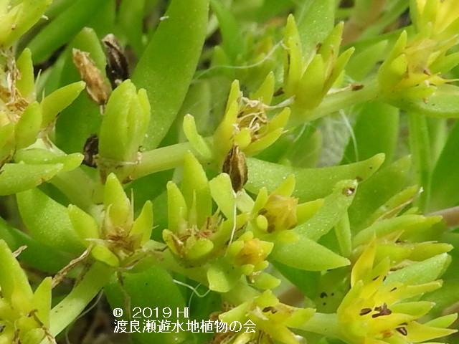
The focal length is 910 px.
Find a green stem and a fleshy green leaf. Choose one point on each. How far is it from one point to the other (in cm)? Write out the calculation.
Green stem: pixel (178, 150), depth: about 7.2 cm
Fleshy green leaf: pixel (308, 177), depth: about 7.5 cm
Difference across the image: about 1.1 cm
Depth difference = 7.5 - 7.2 = 0.3 cm
Total distance = sqrt(difference across the image^2 + depth difference^2) = sqrt(1.1^2 + 0.3^2) = 1.1 cm
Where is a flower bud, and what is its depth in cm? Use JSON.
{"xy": [124, 123], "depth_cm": 6.9}
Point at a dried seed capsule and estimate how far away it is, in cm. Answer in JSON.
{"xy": [91, 77], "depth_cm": 7.4}
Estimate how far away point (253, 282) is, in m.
0.070
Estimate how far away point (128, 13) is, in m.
0.102
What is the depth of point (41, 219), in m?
0.070
